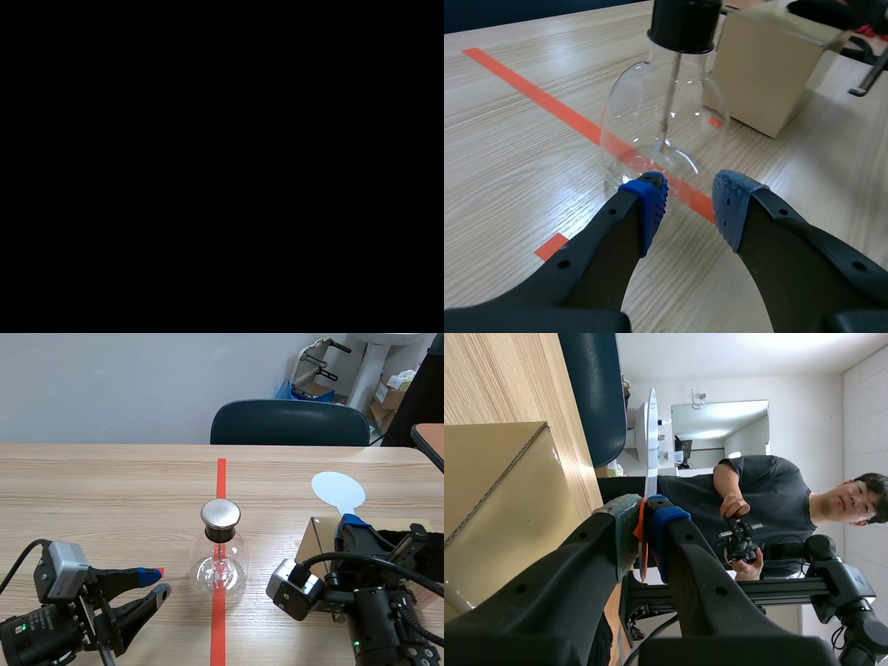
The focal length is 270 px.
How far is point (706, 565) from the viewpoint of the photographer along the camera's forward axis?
0.249 feet

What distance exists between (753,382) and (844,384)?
85.4cm

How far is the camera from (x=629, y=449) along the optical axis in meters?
2.503

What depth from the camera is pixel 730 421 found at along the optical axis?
9.739ft

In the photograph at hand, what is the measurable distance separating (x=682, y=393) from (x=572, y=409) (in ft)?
7.899

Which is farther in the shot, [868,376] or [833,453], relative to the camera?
[833,453]

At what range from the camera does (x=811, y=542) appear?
3.243ft

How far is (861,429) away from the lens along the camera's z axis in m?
2.372

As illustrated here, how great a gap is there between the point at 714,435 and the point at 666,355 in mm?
1282

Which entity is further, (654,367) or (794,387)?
(794,387)

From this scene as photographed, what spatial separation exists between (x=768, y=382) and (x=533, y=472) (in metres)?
2.912

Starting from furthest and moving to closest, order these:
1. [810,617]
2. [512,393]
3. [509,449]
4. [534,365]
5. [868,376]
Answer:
[810,617] > [868,376] > [534,365] > [512,393] > [509,449]

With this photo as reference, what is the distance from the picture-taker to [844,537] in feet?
8.835

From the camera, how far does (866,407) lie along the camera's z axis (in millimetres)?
2305

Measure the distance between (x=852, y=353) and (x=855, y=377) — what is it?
312 mm

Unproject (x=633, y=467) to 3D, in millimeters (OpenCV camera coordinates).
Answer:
(-338, -285, 2520)

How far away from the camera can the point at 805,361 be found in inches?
90.50

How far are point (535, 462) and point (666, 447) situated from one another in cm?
263.5

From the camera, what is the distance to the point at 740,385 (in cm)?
264.0

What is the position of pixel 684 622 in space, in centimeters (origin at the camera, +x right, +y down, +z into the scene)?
(0.4, 3.6, 8.0)

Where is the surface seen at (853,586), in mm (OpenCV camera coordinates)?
(551, 266, 804)

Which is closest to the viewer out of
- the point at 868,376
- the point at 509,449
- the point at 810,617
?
the point at 509,449

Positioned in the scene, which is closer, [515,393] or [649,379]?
[515,393]
